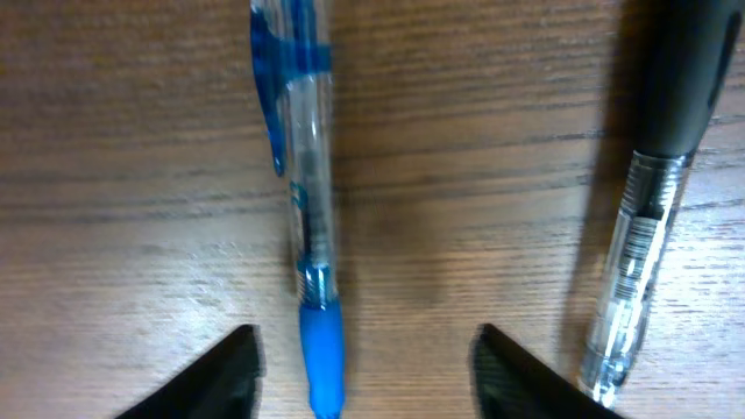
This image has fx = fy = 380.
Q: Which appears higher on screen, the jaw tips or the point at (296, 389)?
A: the jaw tips
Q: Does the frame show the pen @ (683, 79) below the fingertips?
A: no
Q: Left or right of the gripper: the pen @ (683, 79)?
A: right
